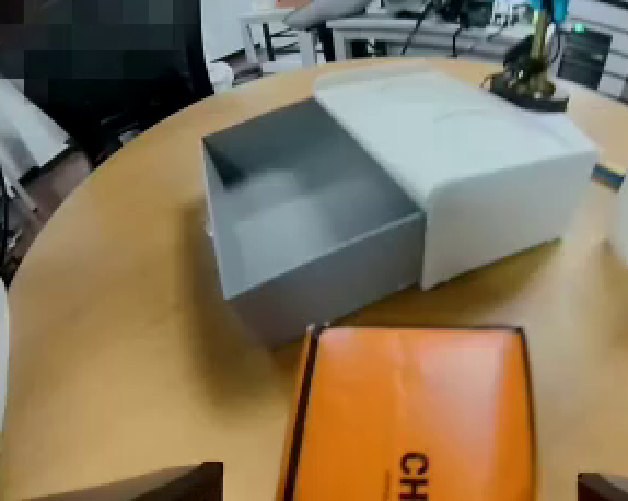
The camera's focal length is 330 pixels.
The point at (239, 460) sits 16 centimetres from the camera.
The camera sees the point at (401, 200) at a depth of 28 centimetres.
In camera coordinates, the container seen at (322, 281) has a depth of 18 centimetres.
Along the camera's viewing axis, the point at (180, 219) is 34 centimetres out.
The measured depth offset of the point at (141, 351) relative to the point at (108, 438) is 4 centimetres.
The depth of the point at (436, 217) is 18 centimetres.
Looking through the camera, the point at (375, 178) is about 31 centimetres away.
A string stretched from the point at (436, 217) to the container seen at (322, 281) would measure 8 centimetres.
